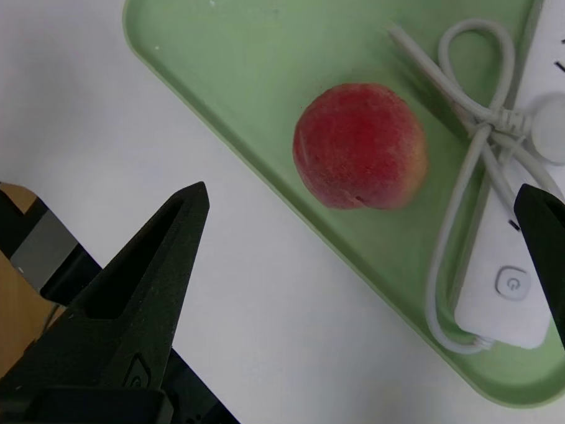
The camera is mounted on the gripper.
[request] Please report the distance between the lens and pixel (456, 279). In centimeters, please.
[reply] Roughly 21.9cm from the viewpoint.
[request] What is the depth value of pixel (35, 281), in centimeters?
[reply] I'd say 47.9cm.
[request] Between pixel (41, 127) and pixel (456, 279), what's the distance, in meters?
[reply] Estimated: 0.331m.
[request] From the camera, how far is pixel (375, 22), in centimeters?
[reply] I'd estimate 25.1cm.
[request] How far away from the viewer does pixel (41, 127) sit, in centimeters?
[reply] Approximately 34.2cm.
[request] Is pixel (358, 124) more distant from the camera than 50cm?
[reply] nope
